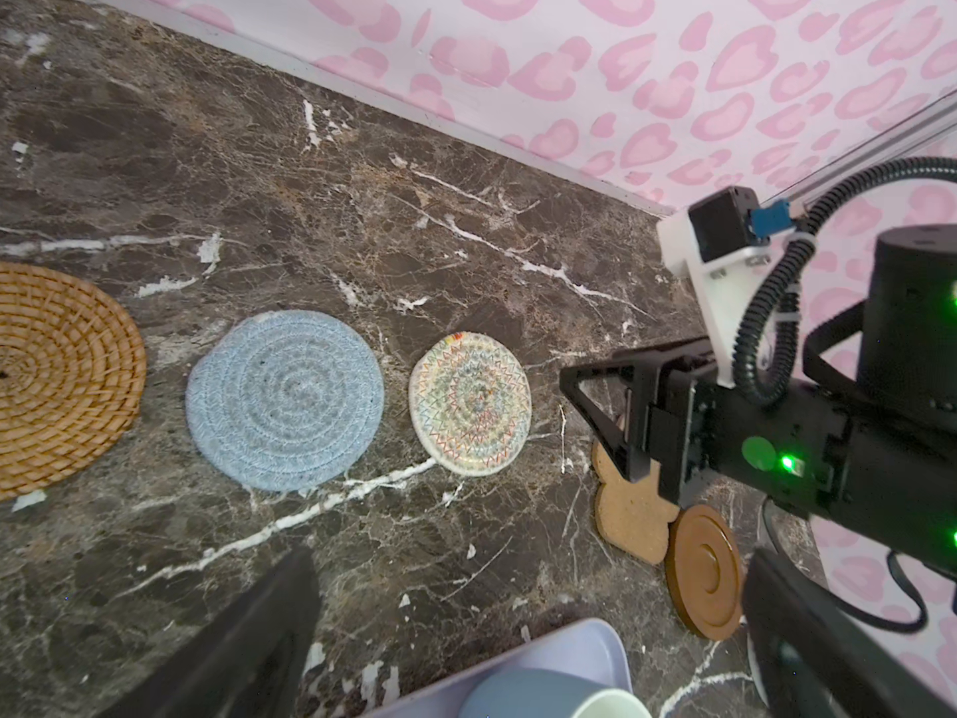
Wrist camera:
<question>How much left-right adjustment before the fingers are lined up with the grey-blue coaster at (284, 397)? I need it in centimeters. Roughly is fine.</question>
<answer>That's 14 cm left.</answer>
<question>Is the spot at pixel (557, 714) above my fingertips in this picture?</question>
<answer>No.</answer>
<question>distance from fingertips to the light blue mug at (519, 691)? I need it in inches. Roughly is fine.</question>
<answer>The light blue mug at (519, 691) is 8 in away.</answer>
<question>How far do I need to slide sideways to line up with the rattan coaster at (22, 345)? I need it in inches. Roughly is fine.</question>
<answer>9 in left, more or less.</answer>
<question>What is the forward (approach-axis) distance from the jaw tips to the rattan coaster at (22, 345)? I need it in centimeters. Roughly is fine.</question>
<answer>Something like 13 cm.</answer>
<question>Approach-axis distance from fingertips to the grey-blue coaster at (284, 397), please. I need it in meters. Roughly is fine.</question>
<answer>The grey-blue coaster at (284, 397): 0.16 m.</answer>
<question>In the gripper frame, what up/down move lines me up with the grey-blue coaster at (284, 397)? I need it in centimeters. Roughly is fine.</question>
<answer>In the end effector's frame, the vertical correction needed to align with the grey-blue coaster at (284, 397) is 7 cm down.</answer>
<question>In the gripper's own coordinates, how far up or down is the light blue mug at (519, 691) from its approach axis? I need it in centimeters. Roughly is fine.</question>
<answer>For the arm to point straight at the light blue mug at (519, 691), its up/down shift in the end effector's frame is 20 cm down.</answer>
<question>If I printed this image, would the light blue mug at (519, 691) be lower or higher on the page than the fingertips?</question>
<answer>The light blue mug at (519, 691) is lower in the image.</answer>
